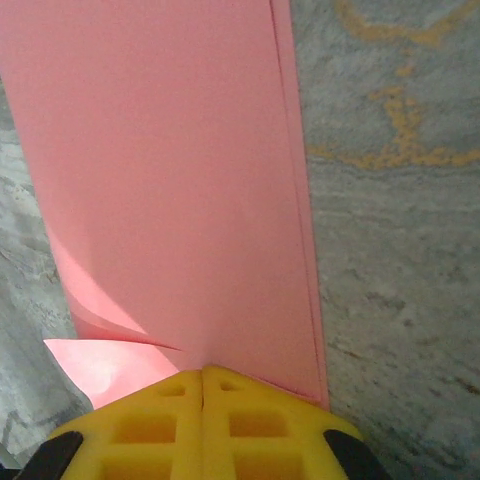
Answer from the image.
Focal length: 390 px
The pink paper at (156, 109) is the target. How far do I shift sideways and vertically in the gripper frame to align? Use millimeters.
left: 10 mm, then up: 62 mm
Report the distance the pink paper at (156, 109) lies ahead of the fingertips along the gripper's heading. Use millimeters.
15 mm
